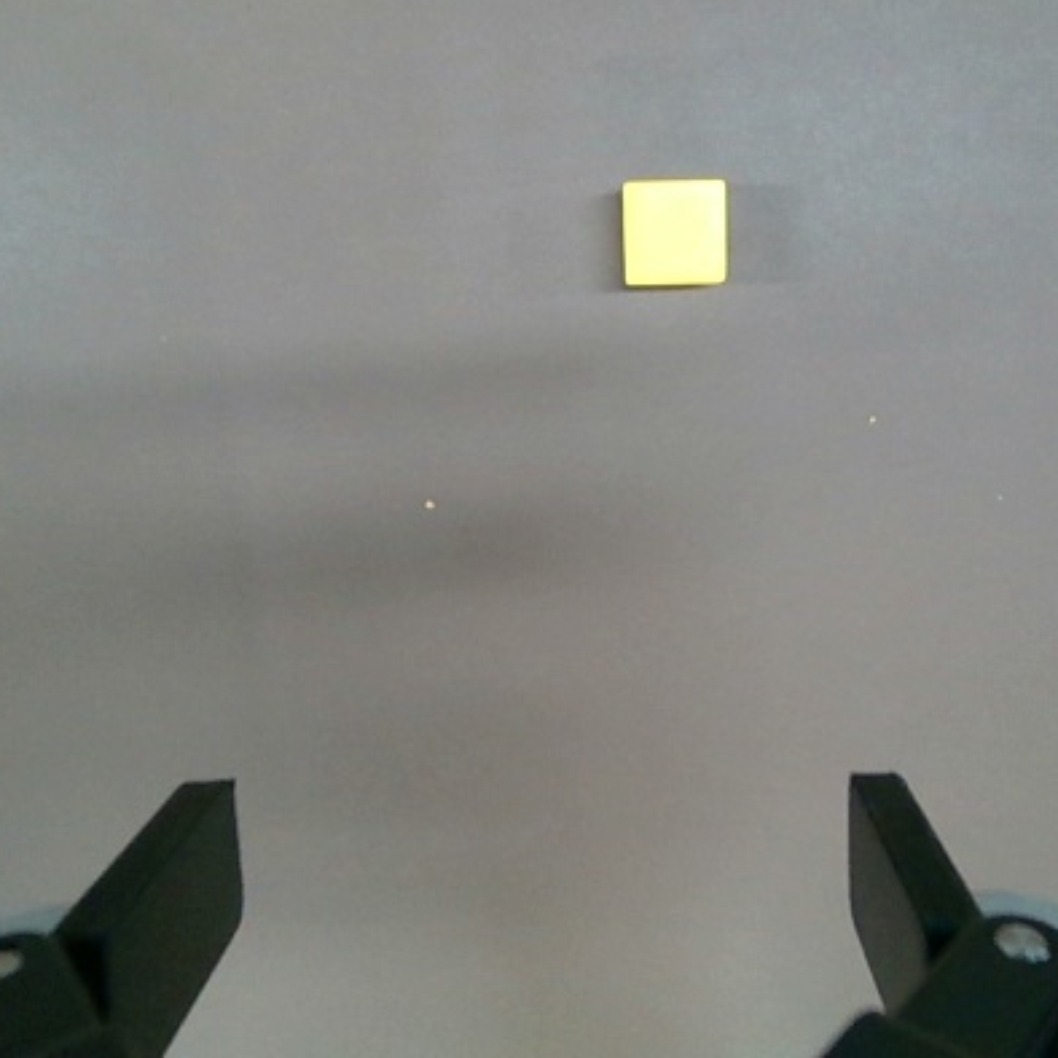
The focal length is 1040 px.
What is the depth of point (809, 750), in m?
0.590
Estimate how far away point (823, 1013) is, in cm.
61.8
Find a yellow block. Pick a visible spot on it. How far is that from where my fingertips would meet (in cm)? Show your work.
Where the fingertips would meet: at (545, 796), depth ≈ 16.4 cm
Yellow block: at (675, 218), depth ≈ 49.9 cm
Forward = object depth - fingertip depth = 49.9 - 16.4 = 33.5 cm
Right of the fingertips ≈ 4.0 cm
Down from the fingertips ≈ -15.5 cm
Distance = sqrt(forward^2 + right^2 + down^2) = sqrt(33.5^2 + 4.0^2 + (-15.5)^2) = 37.1 cm
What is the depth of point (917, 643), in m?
0.576
